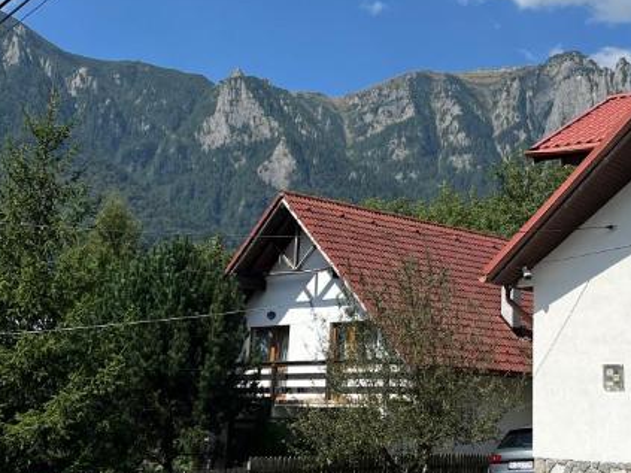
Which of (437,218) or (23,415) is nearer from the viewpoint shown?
(23,415)

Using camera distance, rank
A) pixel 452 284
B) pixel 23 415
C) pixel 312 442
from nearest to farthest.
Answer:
1. pixel 23 415
2. pixel 312 442
3. pixel 452 284

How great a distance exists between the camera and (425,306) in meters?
20.5

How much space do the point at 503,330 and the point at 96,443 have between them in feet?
40.2

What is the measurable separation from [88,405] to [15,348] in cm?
133

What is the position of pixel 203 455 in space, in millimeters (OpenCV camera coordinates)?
(-2301, 4621, 23299)

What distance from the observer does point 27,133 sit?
18.0 m

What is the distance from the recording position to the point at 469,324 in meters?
24.8

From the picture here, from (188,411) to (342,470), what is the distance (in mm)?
3769

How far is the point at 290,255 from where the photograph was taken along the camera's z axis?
94.5 feet

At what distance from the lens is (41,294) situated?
54.1ft

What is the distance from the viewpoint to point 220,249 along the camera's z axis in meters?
26.1

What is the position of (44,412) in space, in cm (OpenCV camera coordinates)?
(-375, 245, 1570)

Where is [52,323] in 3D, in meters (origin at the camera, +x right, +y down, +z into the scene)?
(-3.87, 1.27, 16.63)

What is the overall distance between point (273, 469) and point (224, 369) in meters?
3.06

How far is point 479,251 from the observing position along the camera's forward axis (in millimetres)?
29154

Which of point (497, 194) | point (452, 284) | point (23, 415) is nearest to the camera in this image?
point (23, 415)

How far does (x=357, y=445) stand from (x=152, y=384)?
4994mm

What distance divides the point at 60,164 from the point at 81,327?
281 cm

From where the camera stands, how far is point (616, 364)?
53.5 feet

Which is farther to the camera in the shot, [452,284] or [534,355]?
[452,284]

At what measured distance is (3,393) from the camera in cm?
1596

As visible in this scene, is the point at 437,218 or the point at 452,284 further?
the point at 437,218
